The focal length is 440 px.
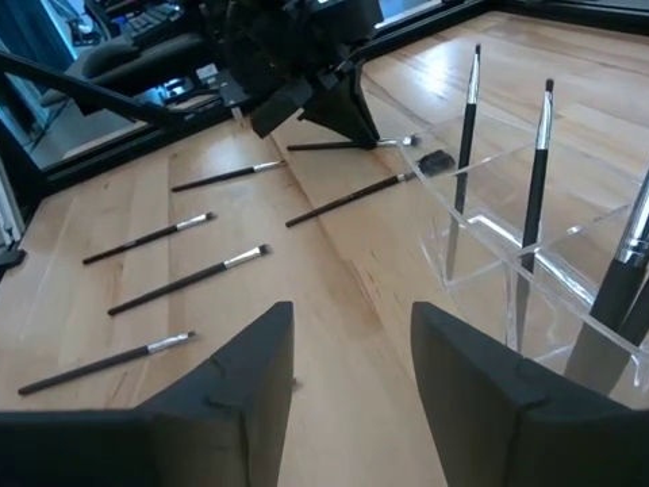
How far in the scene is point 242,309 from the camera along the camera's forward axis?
1.035 feet

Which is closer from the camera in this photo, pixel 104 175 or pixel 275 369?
pixel 275 369

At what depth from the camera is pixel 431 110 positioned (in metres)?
0.47

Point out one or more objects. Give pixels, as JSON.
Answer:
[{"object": "clear holder", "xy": [521, 264]}]

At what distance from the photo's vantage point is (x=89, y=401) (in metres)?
0.29

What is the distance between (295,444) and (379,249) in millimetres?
150

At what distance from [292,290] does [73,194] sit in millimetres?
433

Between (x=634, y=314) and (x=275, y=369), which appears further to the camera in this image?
(x=634, y=314)

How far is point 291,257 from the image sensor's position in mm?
344

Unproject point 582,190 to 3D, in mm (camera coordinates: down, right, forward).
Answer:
(-37, 180, 309)

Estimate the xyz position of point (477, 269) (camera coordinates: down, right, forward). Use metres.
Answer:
(0.017, 0.097, 0.280)

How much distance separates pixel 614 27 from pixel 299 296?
47.3cm

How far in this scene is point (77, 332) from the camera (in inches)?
13.76

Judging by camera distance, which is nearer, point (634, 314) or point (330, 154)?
point (634, 314)

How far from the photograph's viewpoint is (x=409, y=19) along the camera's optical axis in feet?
2.26

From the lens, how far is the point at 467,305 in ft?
0.86

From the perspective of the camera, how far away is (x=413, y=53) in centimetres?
62.0

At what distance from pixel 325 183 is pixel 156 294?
18.1 cm
